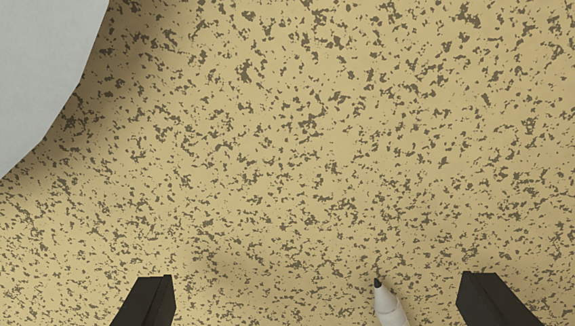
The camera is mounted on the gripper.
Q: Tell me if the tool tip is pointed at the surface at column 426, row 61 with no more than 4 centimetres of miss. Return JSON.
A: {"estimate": false}
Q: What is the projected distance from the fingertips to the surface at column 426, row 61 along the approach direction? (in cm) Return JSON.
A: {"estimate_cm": 1.0}
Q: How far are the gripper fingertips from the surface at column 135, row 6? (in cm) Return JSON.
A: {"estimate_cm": 8.0}
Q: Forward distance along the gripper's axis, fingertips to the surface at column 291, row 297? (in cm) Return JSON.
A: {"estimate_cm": 1.4}
